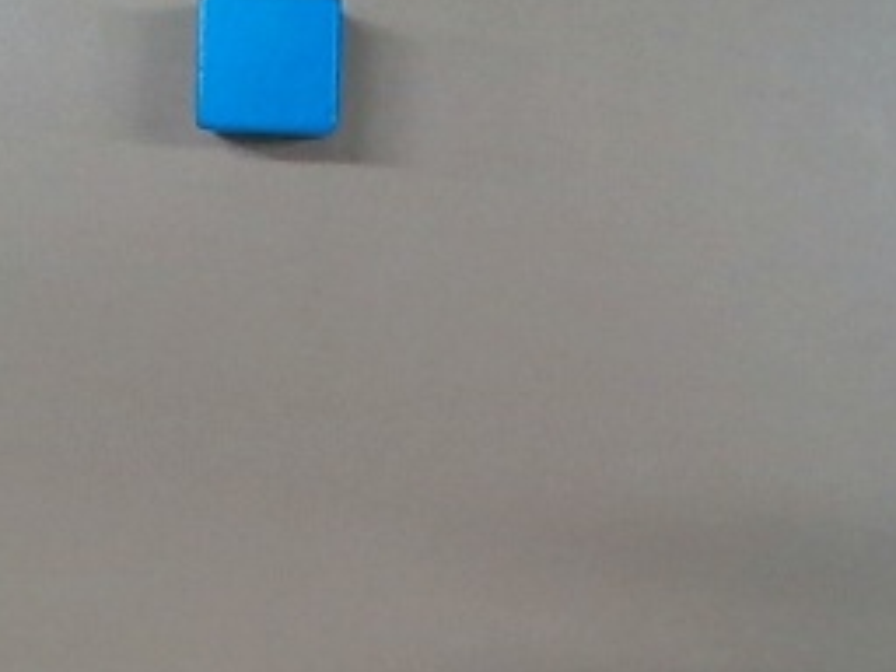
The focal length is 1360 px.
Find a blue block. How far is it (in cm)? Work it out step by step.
Location: (271, 47)
Edge pixels: (197, 63), (341, 63)
Apparent size = 341 − 197 = 144 px
Actual size ≈ 5.1 cm
Distance from the camera = focal length × actual size ÷ apparent size = 1360 × 5.1 ÷ 144 = 48.2 cm
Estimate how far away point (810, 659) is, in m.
0.567
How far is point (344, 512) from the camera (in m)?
0.556
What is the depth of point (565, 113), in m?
0.531
